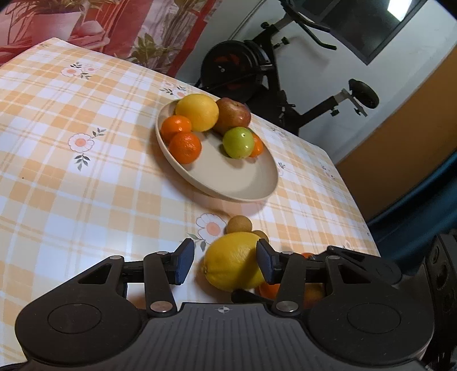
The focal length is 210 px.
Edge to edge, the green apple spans 0.04 meters.
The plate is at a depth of 0.31 meters.
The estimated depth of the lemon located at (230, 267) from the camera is 0.15 meters.
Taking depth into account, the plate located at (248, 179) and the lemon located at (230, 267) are 0.18 meters apart.
